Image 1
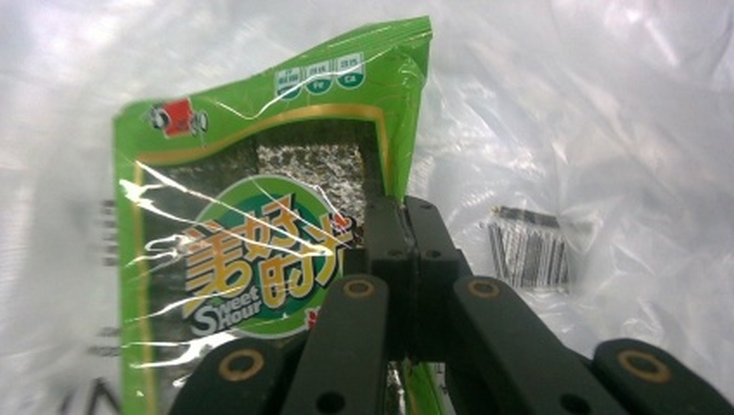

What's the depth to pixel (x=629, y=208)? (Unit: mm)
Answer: Around 124 millimetres.
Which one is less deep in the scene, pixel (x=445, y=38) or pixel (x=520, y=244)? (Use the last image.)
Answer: Pixel (x=520, y=244).
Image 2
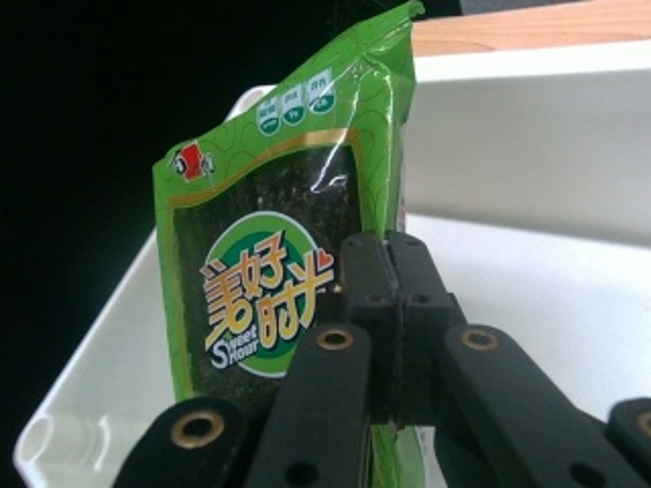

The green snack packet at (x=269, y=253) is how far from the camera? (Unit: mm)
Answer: Around 148 millimetres.
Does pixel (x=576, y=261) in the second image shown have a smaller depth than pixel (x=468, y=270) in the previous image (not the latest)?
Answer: No.
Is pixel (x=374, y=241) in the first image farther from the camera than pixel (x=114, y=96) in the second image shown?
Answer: No.
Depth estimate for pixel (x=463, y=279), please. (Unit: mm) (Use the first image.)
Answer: Around 75 millimetres.
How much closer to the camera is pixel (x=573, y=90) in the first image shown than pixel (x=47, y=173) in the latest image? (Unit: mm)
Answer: 718 millimetres.
